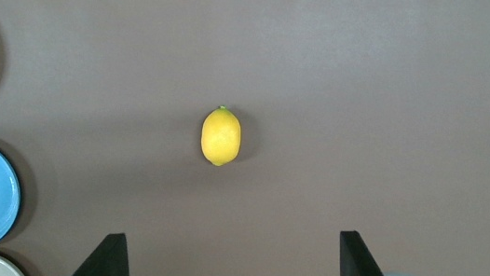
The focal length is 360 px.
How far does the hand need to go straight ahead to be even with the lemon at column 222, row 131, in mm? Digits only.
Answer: 364
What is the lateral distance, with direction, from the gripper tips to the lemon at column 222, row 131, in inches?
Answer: 1.5 left
